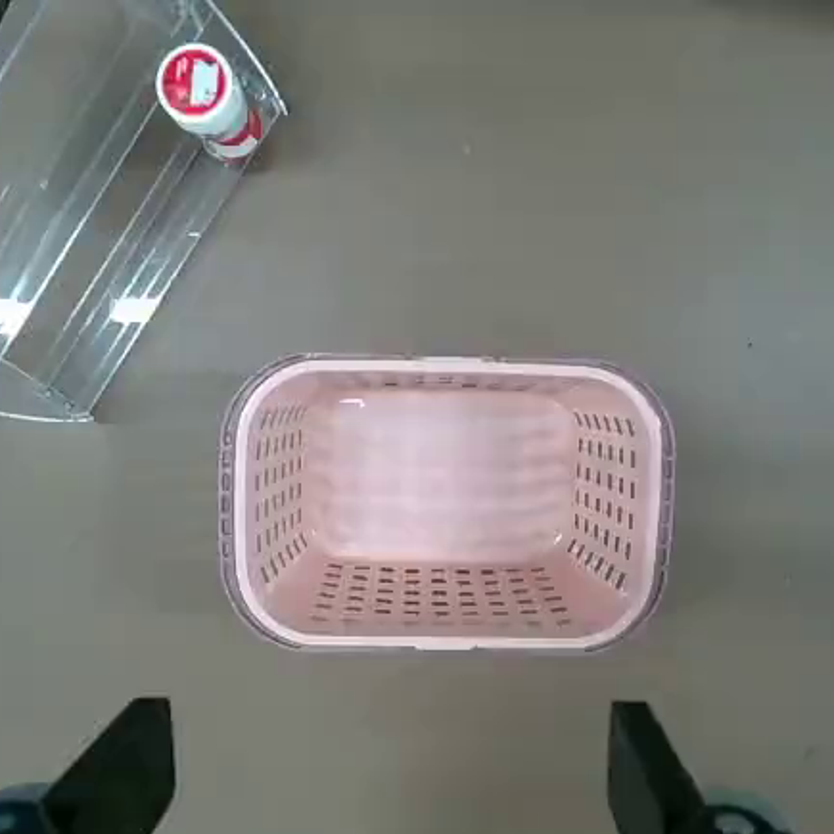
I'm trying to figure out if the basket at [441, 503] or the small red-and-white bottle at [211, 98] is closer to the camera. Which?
small red-and-white bottle
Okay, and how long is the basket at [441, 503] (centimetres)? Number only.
30.1
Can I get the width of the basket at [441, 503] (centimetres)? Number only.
19.8
